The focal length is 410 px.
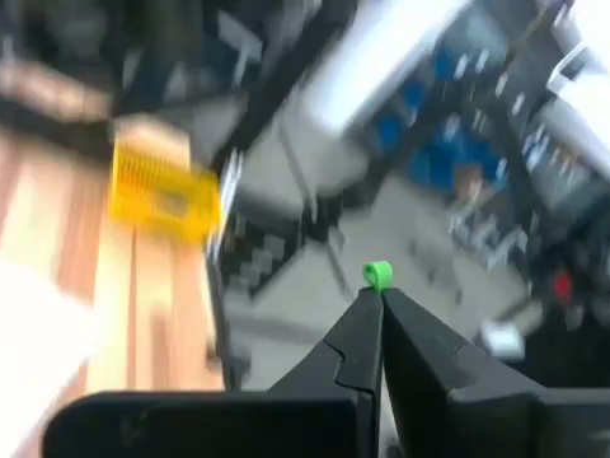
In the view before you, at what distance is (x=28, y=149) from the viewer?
0.56 meters

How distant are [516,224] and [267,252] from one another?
10.900 feet

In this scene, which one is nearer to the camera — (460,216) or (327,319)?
(327,319)

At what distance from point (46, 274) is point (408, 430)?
465 millimetres

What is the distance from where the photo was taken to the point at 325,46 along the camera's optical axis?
59.1 centimetres

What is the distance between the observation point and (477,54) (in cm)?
497.0

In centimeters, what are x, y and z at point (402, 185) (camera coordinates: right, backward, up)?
(127.3, -527.0, 57.0)

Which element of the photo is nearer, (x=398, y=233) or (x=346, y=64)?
(x=398, y=233)

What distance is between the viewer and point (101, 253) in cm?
50.8

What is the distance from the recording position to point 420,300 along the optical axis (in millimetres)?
3302

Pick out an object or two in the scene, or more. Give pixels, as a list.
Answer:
- thin green rubber band (375, 272)

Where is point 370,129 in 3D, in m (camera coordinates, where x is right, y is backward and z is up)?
(0.872, -5.381, 1.314)

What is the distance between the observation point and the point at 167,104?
0.60 metres

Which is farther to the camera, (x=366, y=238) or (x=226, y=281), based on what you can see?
(x=366, y=238)

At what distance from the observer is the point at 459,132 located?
5175 mm

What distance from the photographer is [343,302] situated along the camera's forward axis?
8.468 ft

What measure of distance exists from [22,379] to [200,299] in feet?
1.05

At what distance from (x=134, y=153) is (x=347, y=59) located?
15.128 ft
